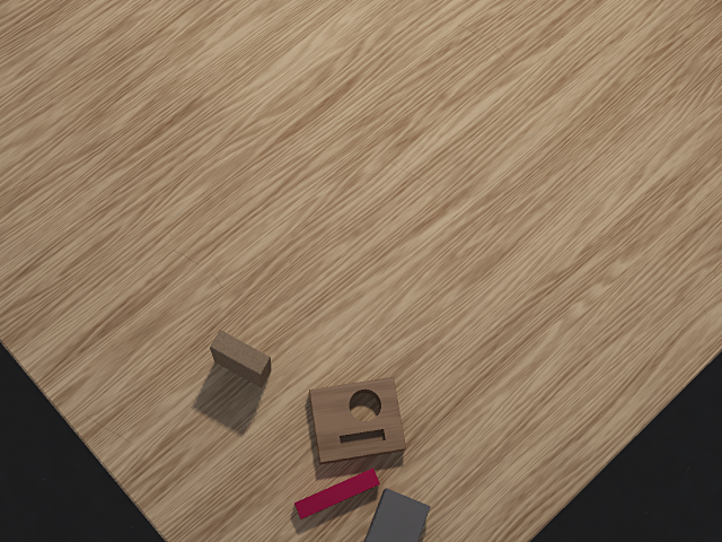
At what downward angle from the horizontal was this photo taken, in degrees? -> 73
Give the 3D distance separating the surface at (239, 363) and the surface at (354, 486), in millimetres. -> 149
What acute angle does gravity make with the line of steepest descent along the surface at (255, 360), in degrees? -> 90
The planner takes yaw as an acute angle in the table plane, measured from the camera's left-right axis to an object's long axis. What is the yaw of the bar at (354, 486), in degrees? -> 24
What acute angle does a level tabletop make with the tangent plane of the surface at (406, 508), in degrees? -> 0
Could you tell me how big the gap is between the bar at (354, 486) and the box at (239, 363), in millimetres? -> 106
